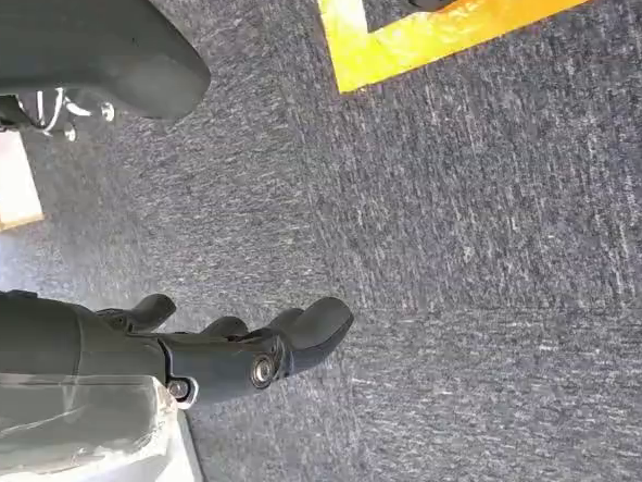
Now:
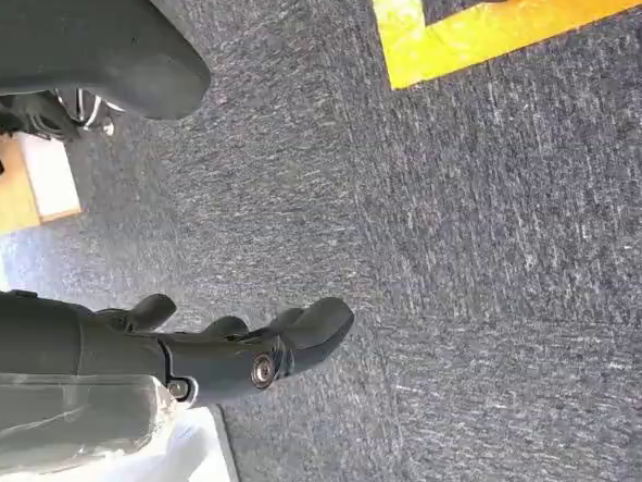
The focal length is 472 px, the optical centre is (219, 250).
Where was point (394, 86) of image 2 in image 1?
[342, 90]
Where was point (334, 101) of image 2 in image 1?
[286, 105]
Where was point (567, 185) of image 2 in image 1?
[497, 180]
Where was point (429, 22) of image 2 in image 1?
[371, 29]
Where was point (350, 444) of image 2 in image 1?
[310, 439]
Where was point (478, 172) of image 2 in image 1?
[419, 170]
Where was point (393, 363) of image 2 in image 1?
[348, 357]
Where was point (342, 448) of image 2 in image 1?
[303, 444]
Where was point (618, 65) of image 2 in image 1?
[536, 70]
